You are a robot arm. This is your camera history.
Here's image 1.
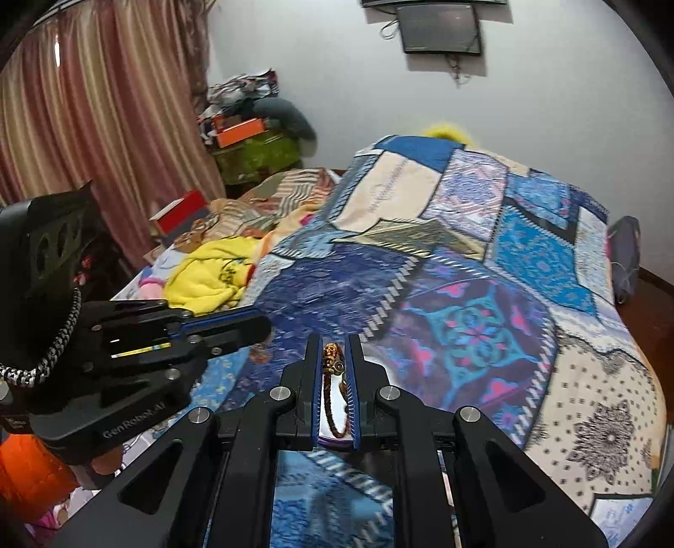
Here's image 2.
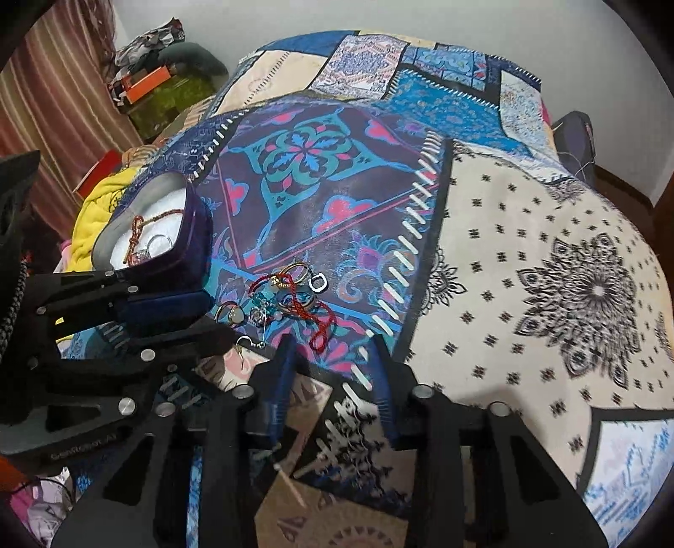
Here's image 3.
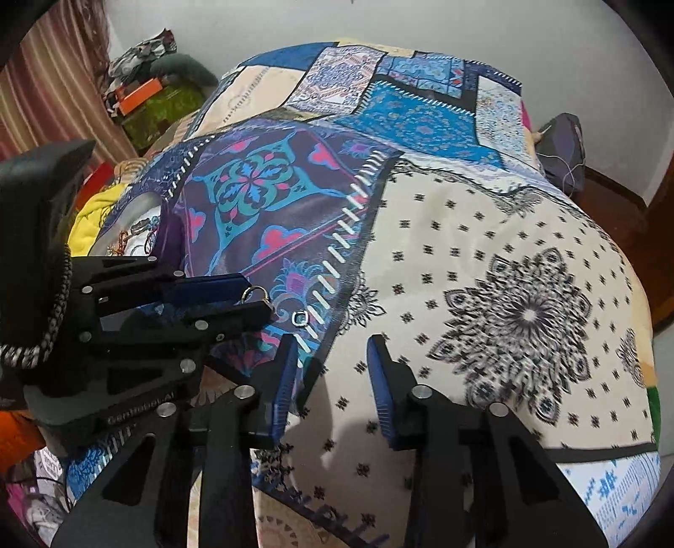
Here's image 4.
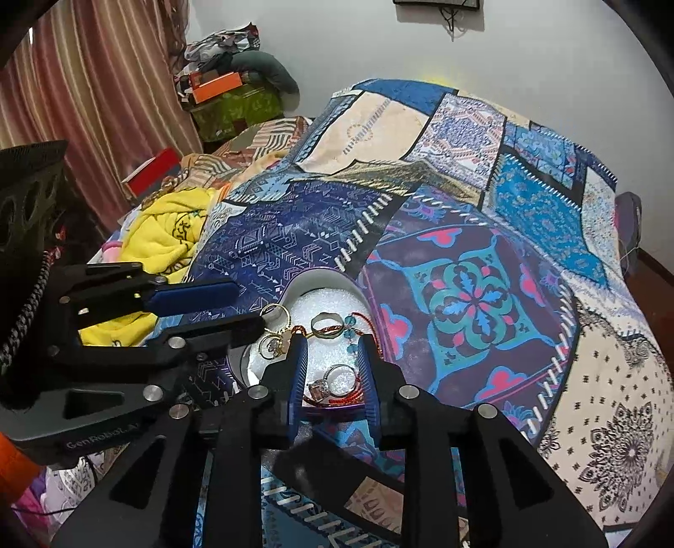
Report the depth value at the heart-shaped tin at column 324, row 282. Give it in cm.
Looks like 18.7 cm.

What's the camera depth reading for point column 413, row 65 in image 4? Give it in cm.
Somewhere near 91.8 cm.

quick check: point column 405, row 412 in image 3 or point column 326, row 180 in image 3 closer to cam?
The nearer one is point column 405, row 412 in image 3.

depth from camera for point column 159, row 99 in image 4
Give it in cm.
I'd estimate 113.5 cm.

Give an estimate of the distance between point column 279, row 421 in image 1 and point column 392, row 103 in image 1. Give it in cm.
Just about 155.6 cm.

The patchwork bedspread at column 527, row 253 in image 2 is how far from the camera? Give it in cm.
Maybe 12.9 cm.

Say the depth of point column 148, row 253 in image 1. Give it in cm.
About 116.5 cm from the camera.

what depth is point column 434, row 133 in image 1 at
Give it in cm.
Approximately 117.9 cm.

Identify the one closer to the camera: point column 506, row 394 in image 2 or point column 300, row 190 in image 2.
Pretty sure it's point column 506, row 394 in image 2.

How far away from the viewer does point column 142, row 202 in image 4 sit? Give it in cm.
72.4 cm.

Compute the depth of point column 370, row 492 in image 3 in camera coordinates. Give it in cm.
7.8 cm.

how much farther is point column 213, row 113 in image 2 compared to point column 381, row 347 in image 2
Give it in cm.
Estimated 31.8 cm.

